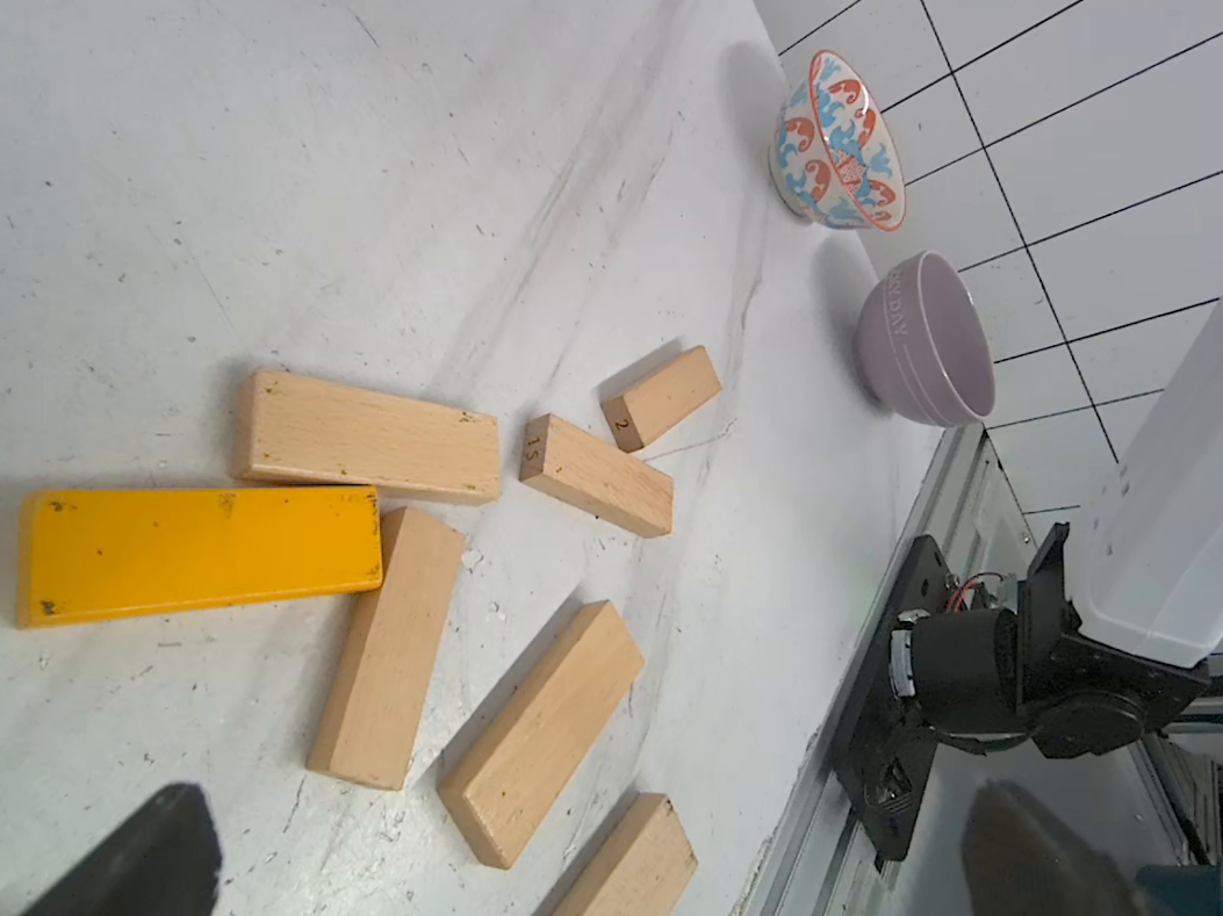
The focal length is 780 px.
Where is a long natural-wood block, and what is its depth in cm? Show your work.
Pixel: (504, 785)
Opposite edges: (466, 838), (625, 625)
Span in the image = √((625 − 466)² + (838 − 625)²) = 266 px
Physical span ≈ 9.1 cm
Distance = focal length × physical span / span in the image = 780 × 9.1 / 266 = 26.7 cm
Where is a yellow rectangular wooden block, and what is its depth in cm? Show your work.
Pixel: (117, 553)
Opposite edges: (22, 559), (380, 554)
Span in the image = √((380 − 22)² + (559 − 554)²) = 358 px
Physical span ≈ 9.1 cm
Distance = focal length × physical span / span in the image = 780 × 9.1 / 358 = 19.8 cm
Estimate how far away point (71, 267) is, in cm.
21.5
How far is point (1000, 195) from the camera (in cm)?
61.6
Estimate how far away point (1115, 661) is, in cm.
36.6
